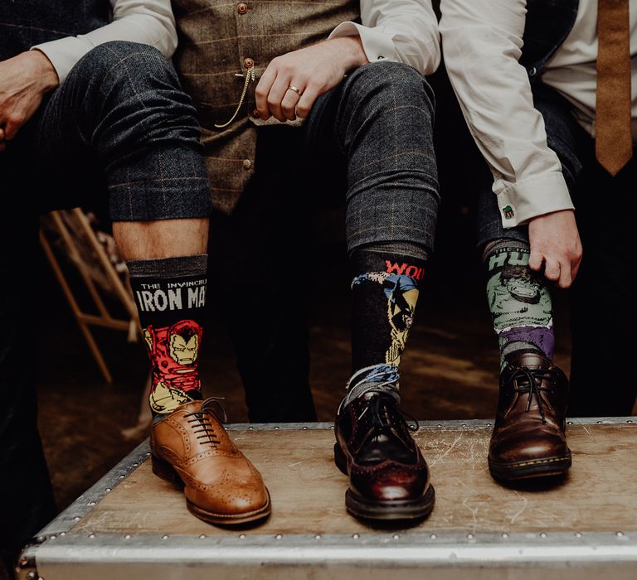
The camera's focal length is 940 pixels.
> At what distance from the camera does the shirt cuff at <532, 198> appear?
1239 millimeters.
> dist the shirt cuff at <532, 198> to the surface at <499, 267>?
100 millimeters.
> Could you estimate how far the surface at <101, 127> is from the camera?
1176 millimeters.
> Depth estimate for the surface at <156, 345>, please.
1172 millimeters.
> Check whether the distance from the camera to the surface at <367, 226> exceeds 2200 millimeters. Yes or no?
No.
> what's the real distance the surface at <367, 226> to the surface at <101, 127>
355 millimeters.
